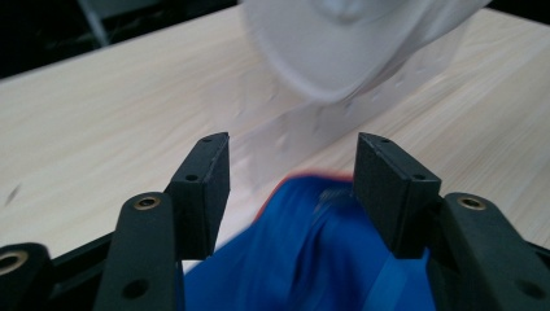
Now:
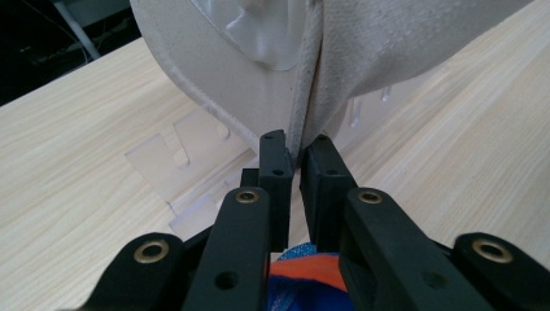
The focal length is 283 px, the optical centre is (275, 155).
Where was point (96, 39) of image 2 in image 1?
[109, 32]
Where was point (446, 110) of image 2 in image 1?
[444, 102]
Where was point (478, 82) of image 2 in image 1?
[468, 84]
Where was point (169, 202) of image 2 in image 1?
hidden
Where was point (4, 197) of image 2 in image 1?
[68, 132]
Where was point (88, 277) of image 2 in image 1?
hidden
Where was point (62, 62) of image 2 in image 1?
[72, 50]
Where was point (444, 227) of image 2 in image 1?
hidden
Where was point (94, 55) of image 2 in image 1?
[105, 46]
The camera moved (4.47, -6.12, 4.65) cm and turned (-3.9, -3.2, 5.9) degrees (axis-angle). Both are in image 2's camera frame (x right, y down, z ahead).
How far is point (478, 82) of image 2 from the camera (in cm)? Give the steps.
In image 1: (468, 84)
Lens distortion: small
With the camera's turn undone = (468, 84) rotated by (3.9, 3.2, -5.9) degrees = (487, 38)
Shift in y = 38 - 82 = -44 px
Pixels from centre = 38 - 155 = -117 px
Depth = (focal length * move down - pixels from centre * move ahead) / shift = (283 * (-6.12) - (-117) * 4.65) / (-44) = (-1731.96 - (-544.05)) / (-44) = -1187.91 / (-44) = 27.0 cm
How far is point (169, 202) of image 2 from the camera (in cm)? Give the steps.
In image 1: hidden, so can't triangulate
Estimated depth: about 22.7 cm
